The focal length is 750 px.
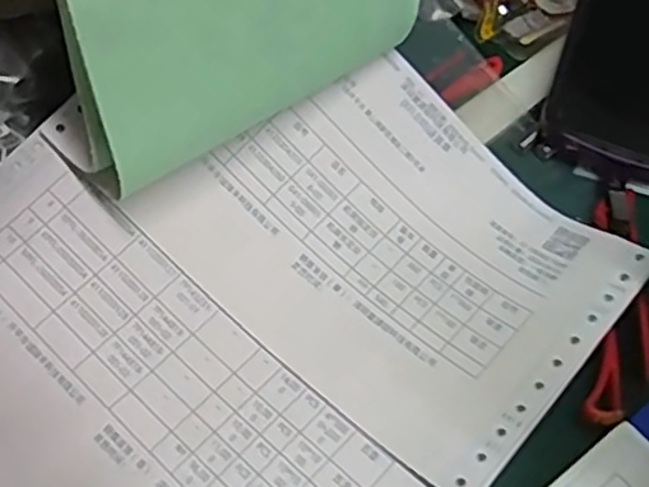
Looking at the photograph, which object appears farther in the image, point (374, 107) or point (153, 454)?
point (374, 107)

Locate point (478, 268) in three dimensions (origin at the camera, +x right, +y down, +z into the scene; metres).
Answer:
(0.068, 0.011, 0.330)

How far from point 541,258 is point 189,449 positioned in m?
0.170

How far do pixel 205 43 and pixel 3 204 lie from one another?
0.125 meters

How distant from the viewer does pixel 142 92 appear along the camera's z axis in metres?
0.264

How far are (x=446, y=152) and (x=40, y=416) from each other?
20.7 centimetres

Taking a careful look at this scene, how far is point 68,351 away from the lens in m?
0.309

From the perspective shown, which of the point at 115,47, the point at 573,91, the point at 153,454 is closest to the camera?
the point at 115,47

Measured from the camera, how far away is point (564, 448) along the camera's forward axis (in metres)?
0.278

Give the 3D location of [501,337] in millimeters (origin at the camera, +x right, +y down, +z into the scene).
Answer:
(73, 39, 308)

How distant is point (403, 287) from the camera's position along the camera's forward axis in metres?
0.325

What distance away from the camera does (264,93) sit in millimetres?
297

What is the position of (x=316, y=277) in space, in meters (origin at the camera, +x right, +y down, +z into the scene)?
(-0.003, 0.015, 0.327)

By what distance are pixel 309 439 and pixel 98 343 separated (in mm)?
96

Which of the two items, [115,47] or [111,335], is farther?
[111,335]

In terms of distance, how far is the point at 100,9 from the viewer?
0.783ft

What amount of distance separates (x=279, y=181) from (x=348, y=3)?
8.6 cm

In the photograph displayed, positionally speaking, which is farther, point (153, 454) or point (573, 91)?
point (573, 91)

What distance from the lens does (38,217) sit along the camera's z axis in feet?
1.070

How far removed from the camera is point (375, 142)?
34.3 centimetres

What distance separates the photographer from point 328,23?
28.9 cm

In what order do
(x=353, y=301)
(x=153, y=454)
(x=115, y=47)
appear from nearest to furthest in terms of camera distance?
(x=115, y=47) < (x=153, y=454) < (x=353, y=301)

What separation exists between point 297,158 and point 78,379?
13.2 cm
